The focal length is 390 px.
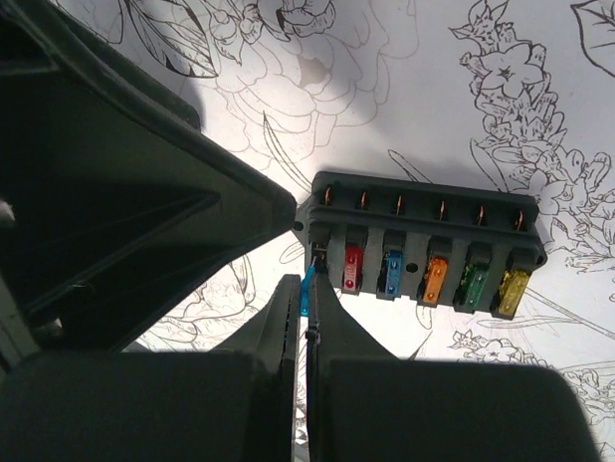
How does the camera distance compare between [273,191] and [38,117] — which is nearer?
[38,117]

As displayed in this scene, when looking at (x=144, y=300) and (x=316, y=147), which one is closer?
(x=144, y=300)

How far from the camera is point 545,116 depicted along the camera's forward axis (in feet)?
0.480

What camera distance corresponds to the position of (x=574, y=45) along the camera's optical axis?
0.437ft

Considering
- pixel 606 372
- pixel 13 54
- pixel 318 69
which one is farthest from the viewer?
pixel 606 372

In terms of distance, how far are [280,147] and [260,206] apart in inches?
2.59

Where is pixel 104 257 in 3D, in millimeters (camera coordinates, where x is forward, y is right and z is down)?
(84, -44, 6)

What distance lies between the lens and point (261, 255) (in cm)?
21.2

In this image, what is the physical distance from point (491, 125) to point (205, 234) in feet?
0.384

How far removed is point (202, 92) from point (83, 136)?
4.24 inches

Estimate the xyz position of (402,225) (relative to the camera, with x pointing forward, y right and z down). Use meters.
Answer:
(0.156, 0.038, -0.002)

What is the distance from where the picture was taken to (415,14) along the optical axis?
0.139m

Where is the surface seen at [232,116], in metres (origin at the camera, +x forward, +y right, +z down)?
(0.174, -0.033, -0.051)

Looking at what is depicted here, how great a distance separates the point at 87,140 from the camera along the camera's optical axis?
73mm

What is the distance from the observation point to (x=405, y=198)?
0.166 metres

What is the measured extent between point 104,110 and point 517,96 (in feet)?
0.459

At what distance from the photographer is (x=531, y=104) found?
0.476 ft

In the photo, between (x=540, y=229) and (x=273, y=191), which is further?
(x=540, y=229)

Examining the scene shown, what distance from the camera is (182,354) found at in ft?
0.112

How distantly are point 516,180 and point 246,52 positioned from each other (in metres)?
0.123

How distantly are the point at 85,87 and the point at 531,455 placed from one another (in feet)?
0.254

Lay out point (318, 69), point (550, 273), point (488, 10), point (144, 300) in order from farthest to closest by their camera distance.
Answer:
point (550, 273) → point (318, 69) → point (488, 10) → point (144, 300)

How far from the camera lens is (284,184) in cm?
18.6
